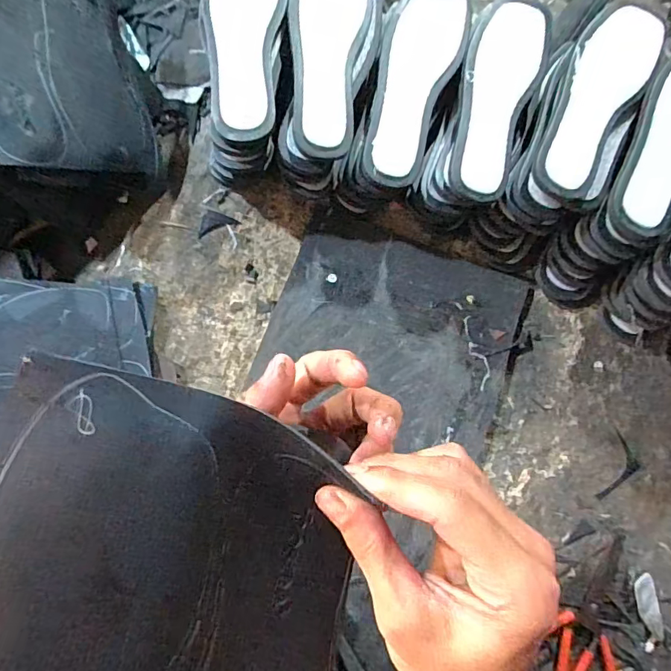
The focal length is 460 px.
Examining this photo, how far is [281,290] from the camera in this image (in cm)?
58.5

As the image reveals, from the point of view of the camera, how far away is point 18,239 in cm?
57.1

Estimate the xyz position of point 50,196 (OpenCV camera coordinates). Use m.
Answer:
(-0.359, -0.174, 0.570)

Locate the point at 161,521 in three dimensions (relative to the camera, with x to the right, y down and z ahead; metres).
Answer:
(-0.073, 0.077, 0.193)

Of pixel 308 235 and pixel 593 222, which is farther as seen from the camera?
pixel 308 235

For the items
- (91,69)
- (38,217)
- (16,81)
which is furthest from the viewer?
(38,217)

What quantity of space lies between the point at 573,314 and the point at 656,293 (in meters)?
0.11

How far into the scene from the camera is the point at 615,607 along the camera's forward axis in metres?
0.54

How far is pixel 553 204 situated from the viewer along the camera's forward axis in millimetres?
491

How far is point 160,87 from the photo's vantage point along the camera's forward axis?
625 millimetres

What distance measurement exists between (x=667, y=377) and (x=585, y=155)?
30.6cm

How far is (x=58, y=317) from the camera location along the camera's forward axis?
0.52 metres

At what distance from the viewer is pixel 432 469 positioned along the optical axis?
20.9 centimetres

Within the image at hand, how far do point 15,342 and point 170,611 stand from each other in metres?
0.44

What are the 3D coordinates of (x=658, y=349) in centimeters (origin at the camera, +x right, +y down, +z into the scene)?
(41.4, 1.8, 60.6)

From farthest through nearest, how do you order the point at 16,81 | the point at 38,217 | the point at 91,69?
the point at 38,217
the point at 91,69
the point at 16,81

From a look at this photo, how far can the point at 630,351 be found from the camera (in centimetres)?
60.6

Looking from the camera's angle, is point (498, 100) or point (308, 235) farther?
point (308, 235)

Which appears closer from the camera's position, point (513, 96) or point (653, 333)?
point (513, 96)

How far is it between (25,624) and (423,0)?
2.055 ft

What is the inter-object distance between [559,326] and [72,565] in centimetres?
59.1

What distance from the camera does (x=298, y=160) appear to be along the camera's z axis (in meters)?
0.50

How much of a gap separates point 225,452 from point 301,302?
1.270ft
